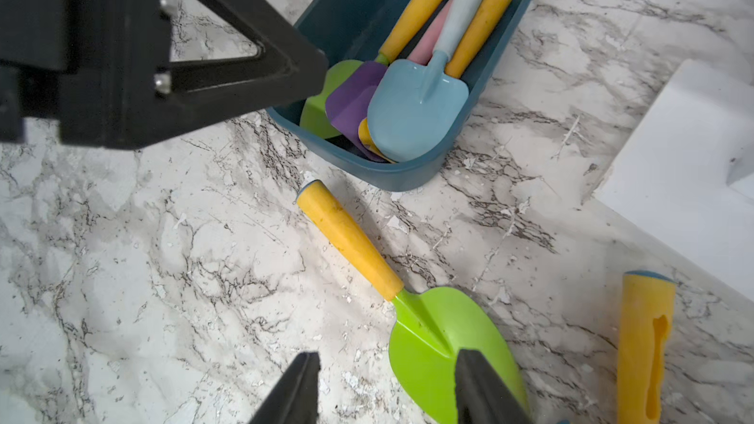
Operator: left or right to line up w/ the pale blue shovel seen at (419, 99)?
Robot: Right.
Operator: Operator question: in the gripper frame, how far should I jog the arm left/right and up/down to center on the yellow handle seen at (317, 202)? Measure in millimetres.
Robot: Left by 47 millimetres; down by 27 millimetres.
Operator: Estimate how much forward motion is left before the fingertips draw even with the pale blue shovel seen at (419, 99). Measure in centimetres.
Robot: Approx. 18.9 centimetres.
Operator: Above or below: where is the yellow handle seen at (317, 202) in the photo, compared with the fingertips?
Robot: Above.
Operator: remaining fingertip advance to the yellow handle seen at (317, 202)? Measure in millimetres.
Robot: Approx. 147 millimetres.
